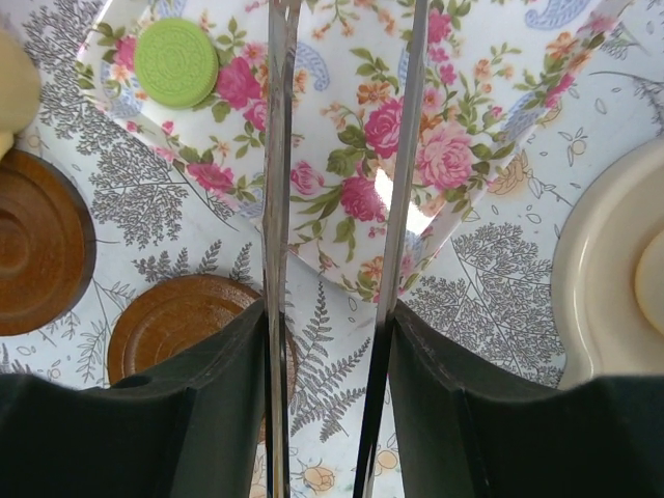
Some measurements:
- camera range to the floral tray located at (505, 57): 21.1 cm
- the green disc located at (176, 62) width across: 4.4 cm
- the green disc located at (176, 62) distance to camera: 21.2 cm
